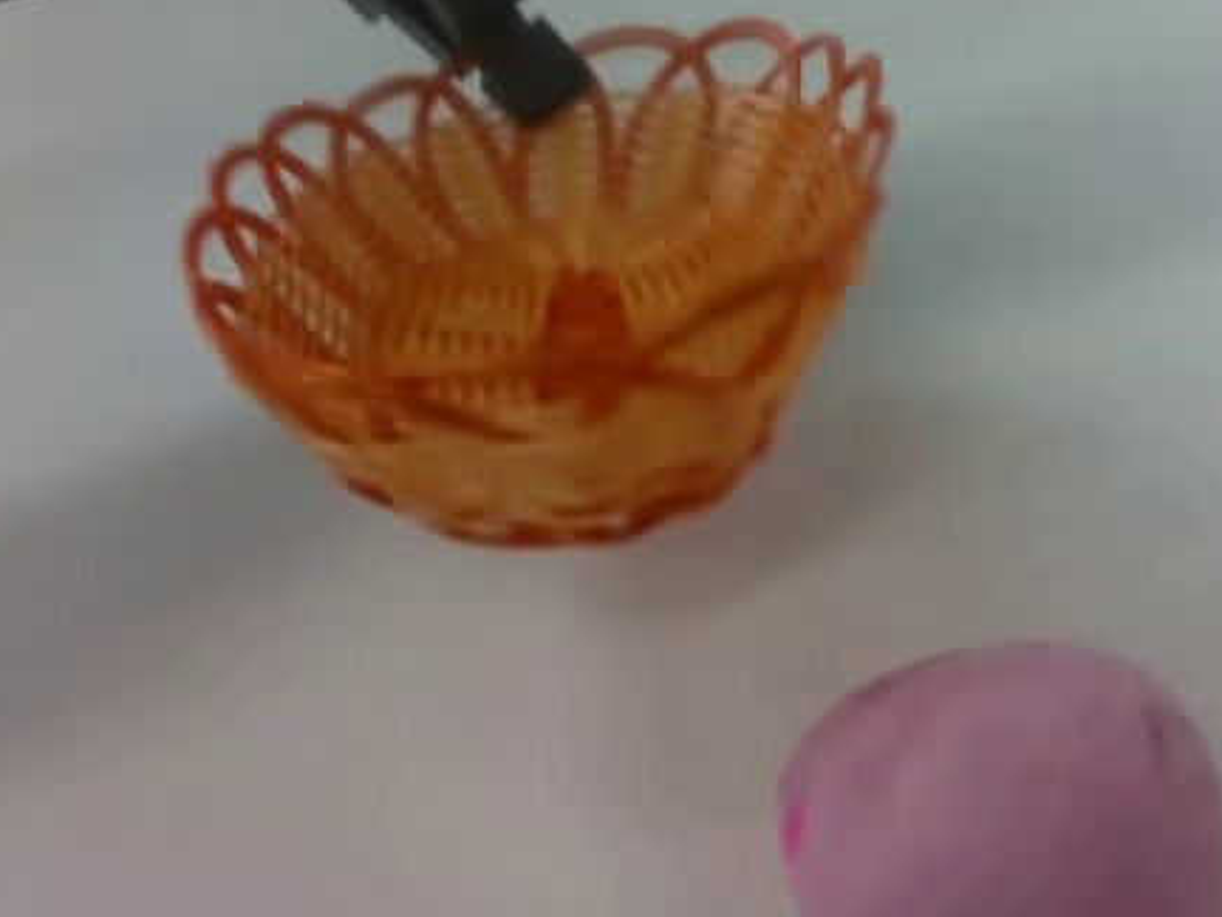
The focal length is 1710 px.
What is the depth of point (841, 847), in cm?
22.4
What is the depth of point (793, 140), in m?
0.389
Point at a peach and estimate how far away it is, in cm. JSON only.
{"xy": [1011, 793], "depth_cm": 21.5}
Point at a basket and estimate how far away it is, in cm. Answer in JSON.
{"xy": [550, 298], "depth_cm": 39.1}
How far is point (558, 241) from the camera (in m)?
0.401
